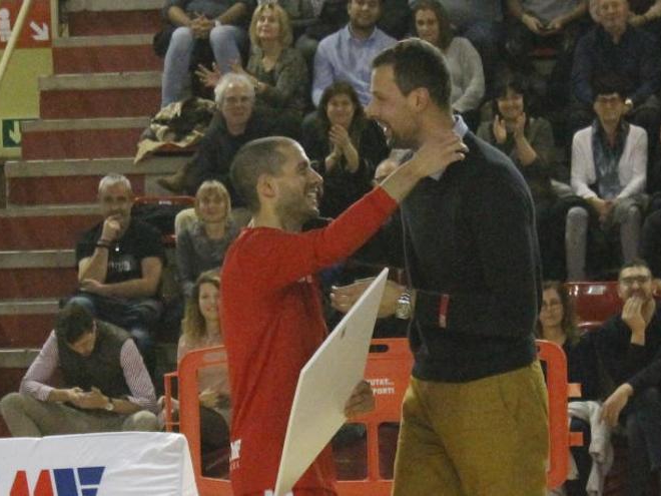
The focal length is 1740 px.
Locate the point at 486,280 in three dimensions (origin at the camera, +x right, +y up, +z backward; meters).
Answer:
(0.46, -0.09, -5.09)

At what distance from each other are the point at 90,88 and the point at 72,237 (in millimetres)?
1401

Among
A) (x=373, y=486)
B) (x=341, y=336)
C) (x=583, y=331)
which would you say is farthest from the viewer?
(x=583, y=331)

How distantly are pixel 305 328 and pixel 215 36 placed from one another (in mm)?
7102

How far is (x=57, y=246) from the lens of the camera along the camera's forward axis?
1215 centimetres

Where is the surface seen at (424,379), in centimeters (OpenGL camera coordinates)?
(28, -40, -525)

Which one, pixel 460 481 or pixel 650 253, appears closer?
pixel 460 481

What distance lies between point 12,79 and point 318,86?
14.0 feet

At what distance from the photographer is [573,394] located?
27.8ft

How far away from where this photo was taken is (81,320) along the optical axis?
983cm

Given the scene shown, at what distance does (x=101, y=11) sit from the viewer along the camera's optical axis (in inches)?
538

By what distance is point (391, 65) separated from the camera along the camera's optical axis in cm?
520

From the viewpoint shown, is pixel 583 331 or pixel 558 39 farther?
pixel 558 39

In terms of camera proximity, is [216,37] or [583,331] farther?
[216,37]

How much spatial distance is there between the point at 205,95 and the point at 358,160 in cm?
219

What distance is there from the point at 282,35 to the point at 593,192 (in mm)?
2463

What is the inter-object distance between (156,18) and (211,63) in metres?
1.55

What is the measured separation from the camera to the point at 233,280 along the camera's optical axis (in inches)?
206

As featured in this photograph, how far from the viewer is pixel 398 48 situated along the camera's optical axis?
522cm

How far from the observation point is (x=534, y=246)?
5.16m

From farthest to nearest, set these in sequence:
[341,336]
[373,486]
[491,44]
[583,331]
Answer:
[491,44], [583,331], [373,486], [341,336]

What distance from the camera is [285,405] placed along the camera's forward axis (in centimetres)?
521

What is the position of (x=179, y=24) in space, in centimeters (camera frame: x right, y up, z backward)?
(-108, 160, -1251)
